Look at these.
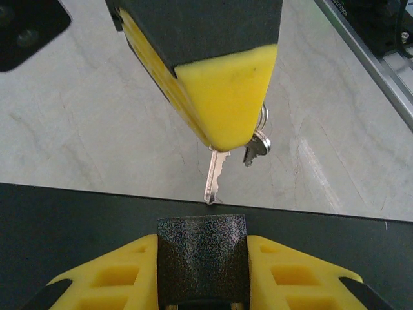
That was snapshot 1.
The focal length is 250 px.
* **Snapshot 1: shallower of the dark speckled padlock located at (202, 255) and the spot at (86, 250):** The dark speckled padlock located at (202, 255)
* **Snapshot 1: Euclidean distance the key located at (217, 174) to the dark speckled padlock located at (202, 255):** 3 centimetres
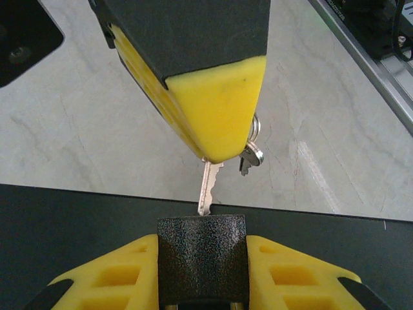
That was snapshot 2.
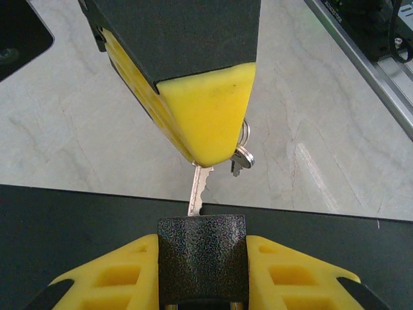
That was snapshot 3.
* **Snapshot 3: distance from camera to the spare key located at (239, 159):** 11 centimetres
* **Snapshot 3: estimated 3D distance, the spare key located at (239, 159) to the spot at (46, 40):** 10 centimetres
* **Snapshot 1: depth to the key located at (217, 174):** 10 centimetres
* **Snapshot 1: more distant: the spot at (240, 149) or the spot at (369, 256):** The spot at (240, 149)
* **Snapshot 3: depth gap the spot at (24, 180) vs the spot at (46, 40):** 19 centimetres
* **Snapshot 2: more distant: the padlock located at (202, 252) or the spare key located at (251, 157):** The spare key
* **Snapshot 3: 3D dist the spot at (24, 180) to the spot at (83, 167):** 8 centimetres
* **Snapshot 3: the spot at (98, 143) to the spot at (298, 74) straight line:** 27 centimetres
